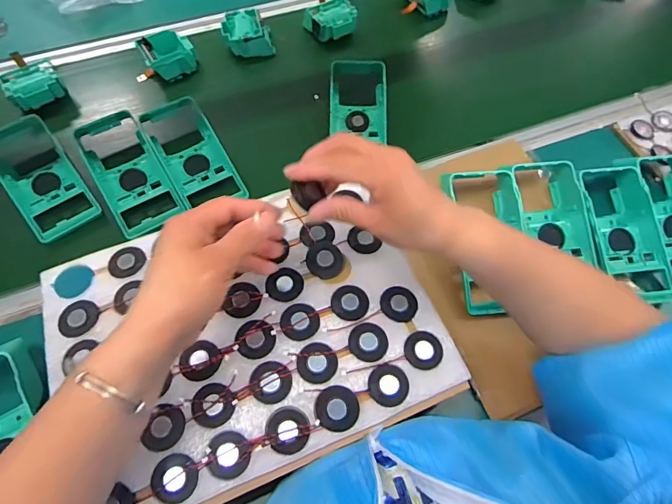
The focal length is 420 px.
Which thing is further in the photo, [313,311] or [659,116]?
[659,116]

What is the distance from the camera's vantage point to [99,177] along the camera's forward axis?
56.4cm

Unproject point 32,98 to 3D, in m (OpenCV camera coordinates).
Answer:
(-0.463, -0.233, 0.646)

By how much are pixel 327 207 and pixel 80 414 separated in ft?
0.703

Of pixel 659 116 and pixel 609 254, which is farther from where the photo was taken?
pixel 659 116

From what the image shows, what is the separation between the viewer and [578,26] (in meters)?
0.987

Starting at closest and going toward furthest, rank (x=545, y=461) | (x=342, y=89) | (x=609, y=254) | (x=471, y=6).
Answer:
(x=545, y=461) → (x=609, y=254) → (x=342, y=89) → (x=471, y=6)

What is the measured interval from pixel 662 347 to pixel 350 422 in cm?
25.0

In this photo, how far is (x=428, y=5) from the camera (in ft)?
2.543

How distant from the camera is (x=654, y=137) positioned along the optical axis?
0.631 meters

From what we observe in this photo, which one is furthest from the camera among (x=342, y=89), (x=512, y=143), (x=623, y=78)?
(x=623, y=78)

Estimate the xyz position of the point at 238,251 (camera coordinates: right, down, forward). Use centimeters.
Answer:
(-6.6, -0.1, 28.6)

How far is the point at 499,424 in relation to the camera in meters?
0.327

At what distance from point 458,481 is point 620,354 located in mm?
176

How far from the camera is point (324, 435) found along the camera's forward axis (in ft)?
1.109

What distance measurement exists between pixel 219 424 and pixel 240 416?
0.056 ft

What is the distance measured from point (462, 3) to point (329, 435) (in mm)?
865

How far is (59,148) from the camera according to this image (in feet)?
1.903

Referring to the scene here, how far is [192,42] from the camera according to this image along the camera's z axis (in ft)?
2.330

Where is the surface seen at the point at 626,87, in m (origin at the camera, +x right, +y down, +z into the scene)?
(0.719, -0.406, 1.050)

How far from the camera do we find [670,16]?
928mm

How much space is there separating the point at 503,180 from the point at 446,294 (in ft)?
0.566

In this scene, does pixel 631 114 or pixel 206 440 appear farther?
pixel 631 114
